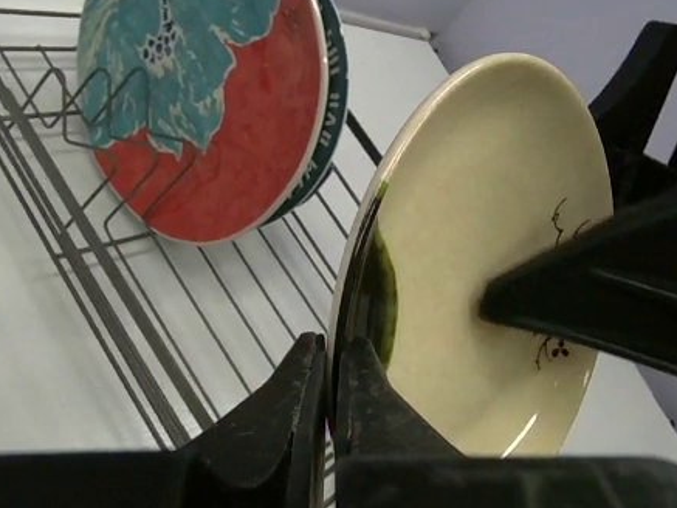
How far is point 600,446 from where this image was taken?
0.64 metres

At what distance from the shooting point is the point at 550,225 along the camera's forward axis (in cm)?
21.6

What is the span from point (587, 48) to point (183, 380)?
0.74 m

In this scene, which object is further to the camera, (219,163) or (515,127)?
(219,163)

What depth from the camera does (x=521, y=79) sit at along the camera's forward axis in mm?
177

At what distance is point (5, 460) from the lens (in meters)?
0.03

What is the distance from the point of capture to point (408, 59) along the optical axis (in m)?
0.88

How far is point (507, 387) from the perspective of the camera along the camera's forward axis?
0.21 meters

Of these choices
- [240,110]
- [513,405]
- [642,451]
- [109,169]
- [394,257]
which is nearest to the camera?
[394,257]

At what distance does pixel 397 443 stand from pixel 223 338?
0.38m

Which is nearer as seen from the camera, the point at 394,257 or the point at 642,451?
the point at 394,257

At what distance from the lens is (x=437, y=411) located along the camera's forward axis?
0.624 ft

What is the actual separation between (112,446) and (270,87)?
0.23 metres

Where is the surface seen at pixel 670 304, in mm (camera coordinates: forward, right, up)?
(185, 104, -16)

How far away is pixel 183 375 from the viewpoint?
0.40 metres

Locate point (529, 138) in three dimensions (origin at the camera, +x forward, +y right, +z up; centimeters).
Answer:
(19.4, 6.1, 3.7)

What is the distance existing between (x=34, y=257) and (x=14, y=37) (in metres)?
0.20

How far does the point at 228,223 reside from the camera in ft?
1.28

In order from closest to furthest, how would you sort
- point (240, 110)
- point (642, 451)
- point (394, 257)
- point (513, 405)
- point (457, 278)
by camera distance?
1. point (394, 257)
2. point (457, 278)
3. point (513, 405)
4. point (240, 110)
5. point (642, 451)

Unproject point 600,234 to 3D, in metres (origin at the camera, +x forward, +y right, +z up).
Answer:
(0.181, 0.079, 0.006)

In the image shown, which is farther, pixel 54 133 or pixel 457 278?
pixel 54 133

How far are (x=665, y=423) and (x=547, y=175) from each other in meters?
0.69

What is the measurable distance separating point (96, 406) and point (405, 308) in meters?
0.26
